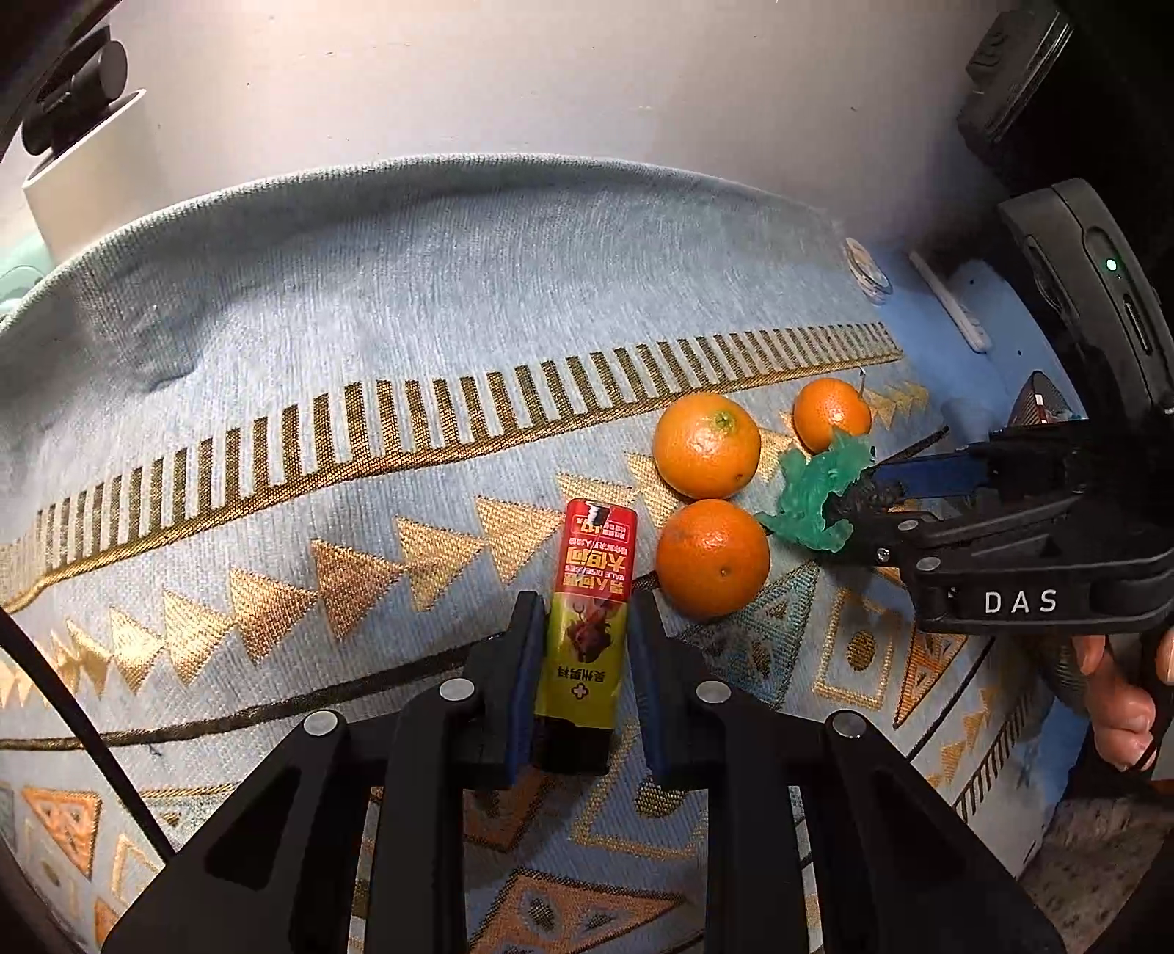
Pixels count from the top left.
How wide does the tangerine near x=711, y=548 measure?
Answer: My estimate is 3.4 centimeters.
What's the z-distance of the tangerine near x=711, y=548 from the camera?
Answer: Roughly 12.0 centimeters.
